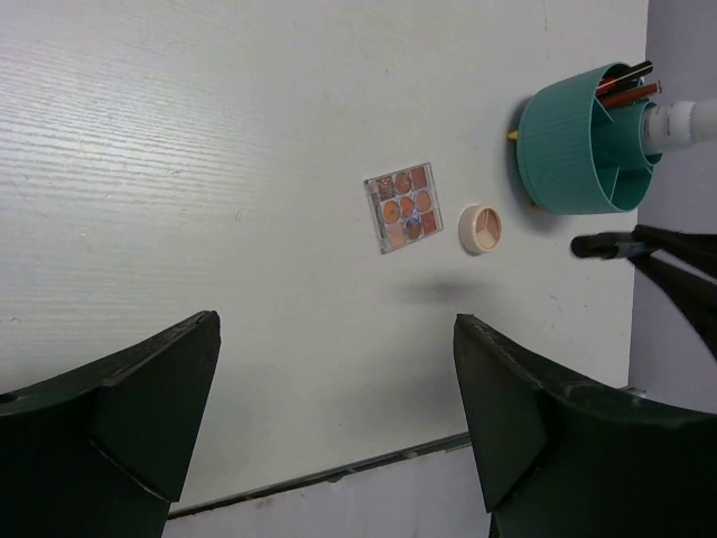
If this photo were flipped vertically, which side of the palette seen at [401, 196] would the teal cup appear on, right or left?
Right
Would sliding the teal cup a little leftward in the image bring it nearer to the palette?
Yes
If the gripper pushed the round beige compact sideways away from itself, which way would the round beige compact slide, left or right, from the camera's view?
Right
